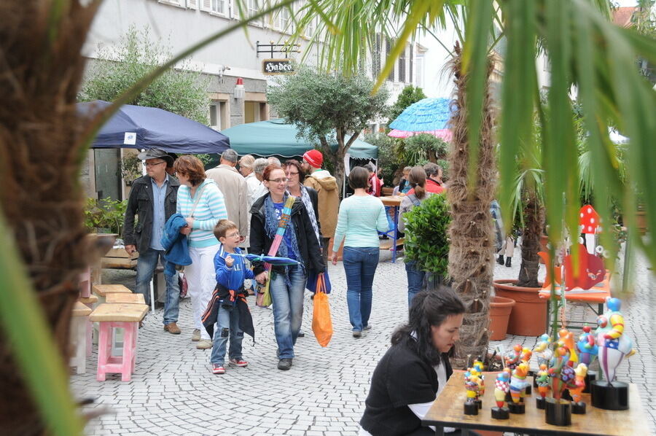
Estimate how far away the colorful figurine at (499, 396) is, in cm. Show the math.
Endpoints: (503, 369), (501, 419)
Actual size ≈ 24.0 cm
Size in the image = √((503 - 501)² + (419 - 369)²) = 50 px
Focal length ≈ 820 px
Depth = focal length · actual size / size in the image = 820 · 24.0 / 50 = 393.6 cm
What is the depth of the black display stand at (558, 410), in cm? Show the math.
Endpoints: (559, 400), (559, 426)
Actual size ≈ 12.0 cm
Size in the image = 426 - 400 = 26 px
Depth = focal length · actual size / size in the image = 820 · 12.0 / 26 = 378.5 cm
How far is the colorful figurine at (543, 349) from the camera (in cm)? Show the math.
Endpoints: (543, 334), (547, 364)
Actual size ≈ 15.7 cm
Size in the image = √((547 - 543)² + (364 - 334)²) = 30 px
Depth = focal length · actual size / size in the image = 820 · 15.7 / 30 = 429.1 cm
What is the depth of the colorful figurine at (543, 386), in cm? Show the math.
Endpoints: (543, 364), (543, 408)
Actual size ≈ 21.9 cm
Size in the image = 408 - 364 = 44 px
Depth = focal length · actual size / size in the image = 820 · 21.9 / 44 = 408.1 cm
